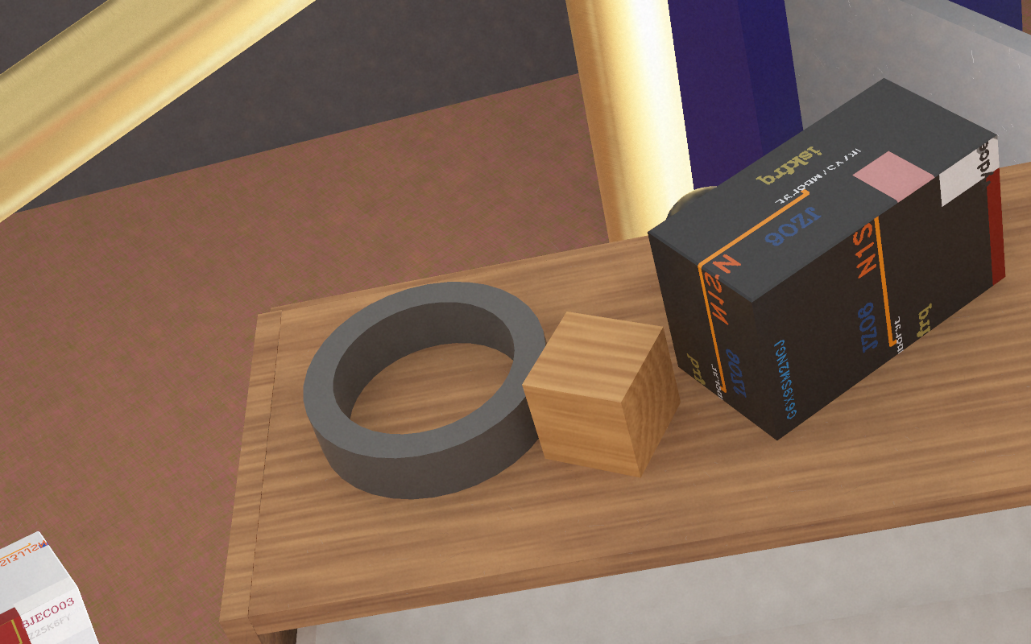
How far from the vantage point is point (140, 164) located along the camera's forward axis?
3.393 metres

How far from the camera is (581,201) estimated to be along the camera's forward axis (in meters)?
3.064

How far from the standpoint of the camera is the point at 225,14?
0.899 metres

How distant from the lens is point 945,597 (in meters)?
0.750

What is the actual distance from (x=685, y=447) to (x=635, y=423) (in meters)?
0.030

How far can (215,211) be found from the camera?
10.796 ft

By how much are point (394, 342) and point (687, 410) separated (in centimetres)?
13.4

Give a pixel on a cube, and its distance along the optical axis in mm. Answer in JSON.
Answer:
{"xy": [602, 393], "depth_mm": 658}

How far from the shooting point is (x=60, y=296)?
320.3cm

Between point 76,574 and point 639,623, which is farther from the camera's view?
point 76,574

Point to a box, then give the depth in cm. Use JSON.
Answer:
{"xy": [831, 254], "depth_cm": 64.3}

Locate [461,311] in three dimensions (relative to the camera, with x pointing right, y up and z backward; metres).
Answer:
(-0.023, 0.004, -0.746)

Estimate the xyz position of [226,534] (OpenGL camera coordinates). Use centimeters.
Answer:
(-43.4, -31.9, -266.3)

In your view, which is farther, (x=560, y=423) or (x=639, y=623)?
(x=639, y=623)

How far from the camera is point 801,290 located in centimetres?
64.2

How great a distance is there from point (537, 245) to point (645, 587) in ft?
7.462

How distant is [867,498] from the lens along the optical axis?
646 mm

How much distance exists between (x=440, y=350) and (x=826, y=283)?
18.5cm

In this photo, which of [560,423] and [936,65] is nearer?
[560,423]
